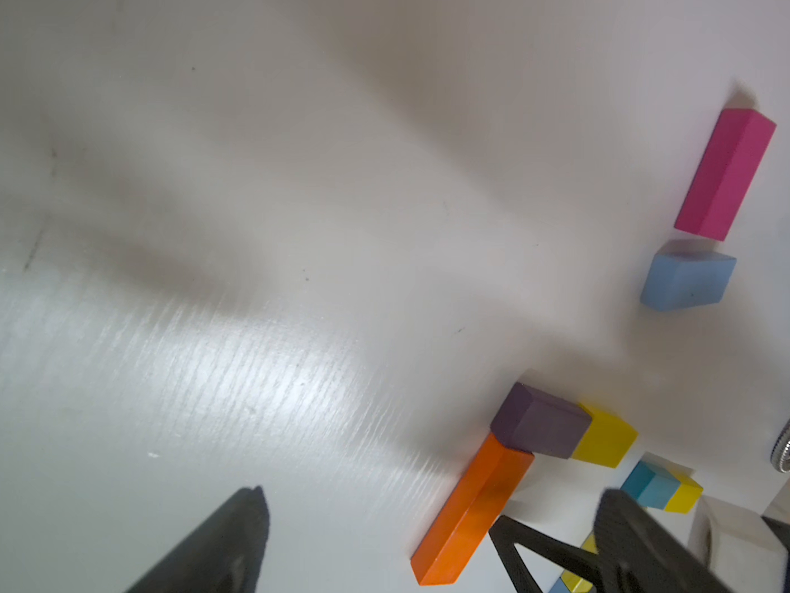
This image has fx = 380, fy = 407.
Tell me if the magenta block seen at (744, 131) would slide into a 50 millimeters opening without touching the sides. yes
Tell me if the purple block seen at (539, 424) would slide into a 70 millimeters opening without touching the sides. yes
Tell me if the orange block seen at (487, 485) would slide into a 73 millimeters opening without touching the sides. yes
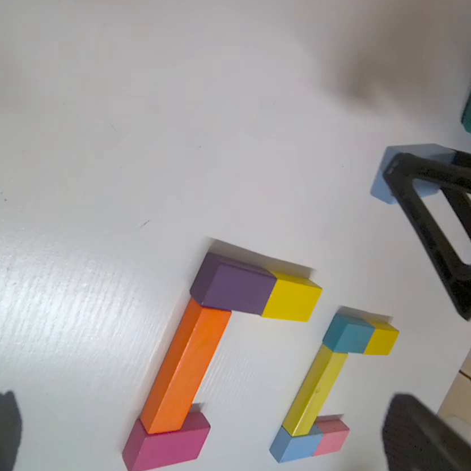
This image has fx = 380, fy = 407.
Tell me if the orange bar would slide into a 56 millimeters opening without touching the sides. yes
